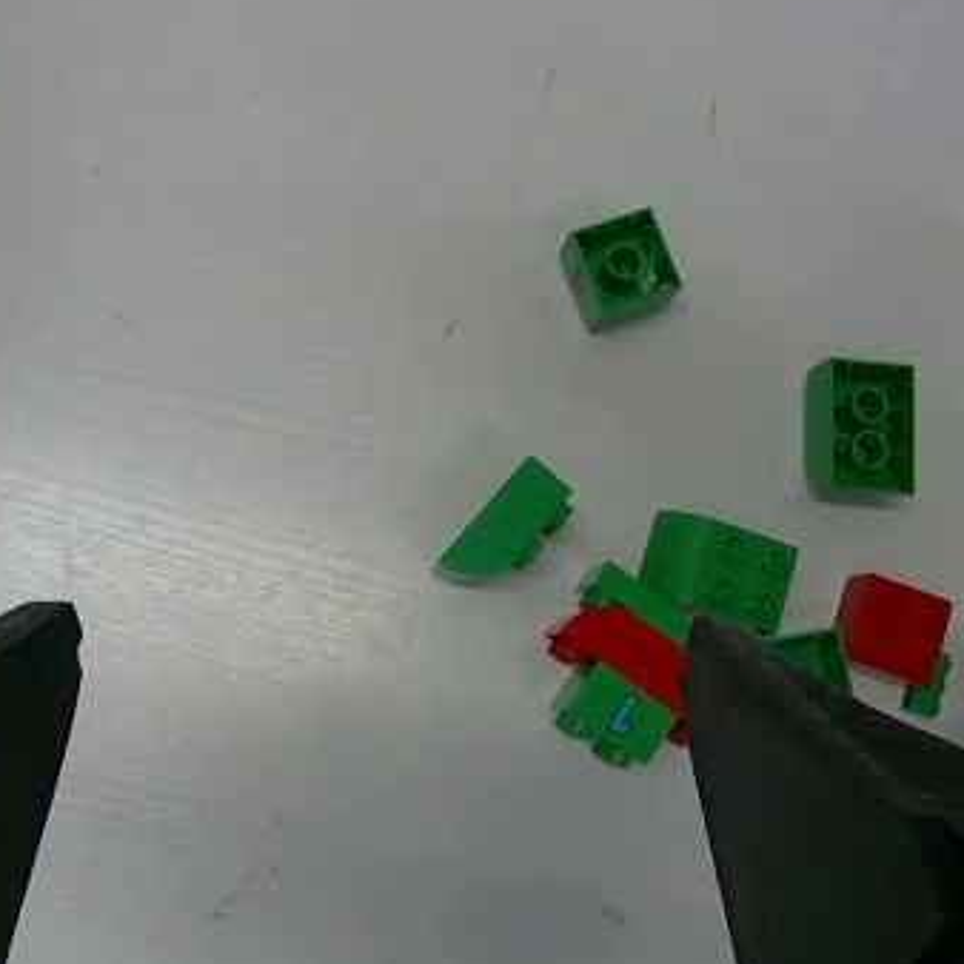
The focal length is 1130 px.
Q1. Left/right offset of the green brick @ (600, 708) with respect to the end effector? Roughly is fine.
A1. 6 centimetres to the right

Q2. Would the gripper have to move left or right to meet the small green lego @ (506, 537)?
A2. Right

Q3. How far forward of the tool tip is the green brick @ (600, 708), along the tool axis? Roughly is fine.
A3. About 10 centimetres

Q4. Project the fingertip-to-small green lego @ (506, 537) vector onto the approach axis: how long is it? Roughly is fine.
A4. About 14 centimetres

